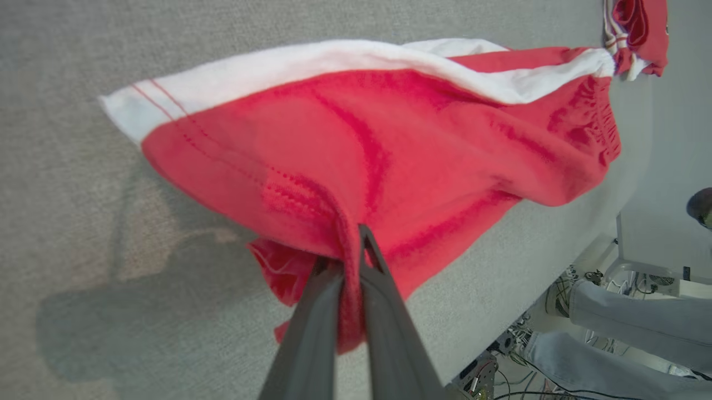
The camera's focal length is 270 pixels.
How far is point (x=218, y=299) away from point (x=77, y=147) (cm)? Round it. 9
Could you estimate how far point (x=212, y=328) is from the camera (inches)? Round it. 6
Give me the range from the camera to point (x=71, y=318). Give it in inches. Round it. 4
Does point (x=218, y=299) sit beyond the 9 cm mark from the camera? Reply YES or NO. YES
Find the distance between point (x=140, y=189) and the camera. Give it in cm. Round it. 12
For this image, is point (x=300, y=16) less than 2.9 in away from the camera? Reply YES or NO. NO
